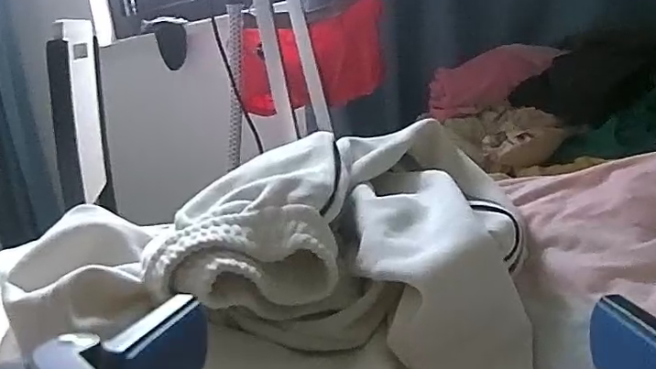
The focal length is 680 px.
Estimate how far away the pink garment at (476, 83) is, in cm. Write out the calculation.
Actual span ~ 34.7 cm
Edges: (429, 102), (562, 51)
Apparent span = sqrt((562 - 429)**2 + (102 - 51)**2) = 142 px
Distance from the camera = focal length * actual span / apparent span = 680 * 34.7 / 142 = 166.2 cm
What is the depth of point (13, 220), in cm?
190.9
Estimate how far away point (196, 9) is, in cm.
191.6
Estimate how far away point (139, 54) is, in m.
1.90
